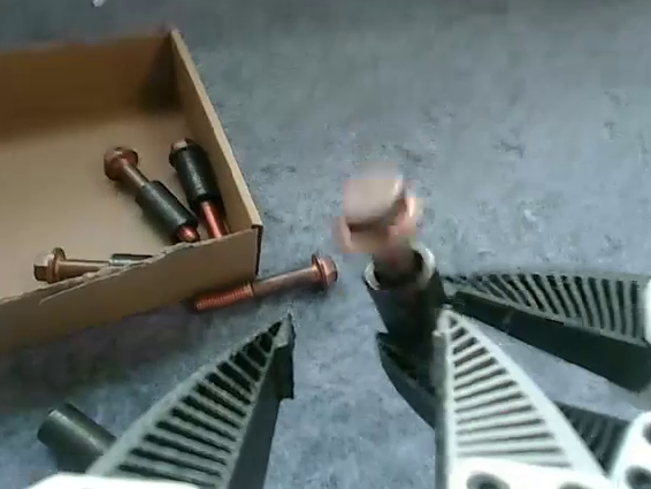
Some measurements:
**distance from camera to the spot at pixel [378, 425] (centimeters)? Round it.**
It's about 24 centimeters away.

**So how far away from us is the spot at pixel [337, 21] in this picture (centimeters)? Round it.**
42 centimeters from the camera.

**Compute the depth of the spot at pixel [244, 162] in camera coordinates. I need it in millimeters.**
It's roughly 327 millimeters from the lens.

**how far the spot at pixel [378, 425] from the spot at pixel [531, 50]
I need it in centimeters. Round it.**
Roughly 34 centimeters in a straight line.

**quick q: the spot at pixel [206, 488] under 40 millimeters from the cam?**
No

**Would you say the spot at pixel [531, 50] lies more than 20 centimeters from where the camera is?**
Yes

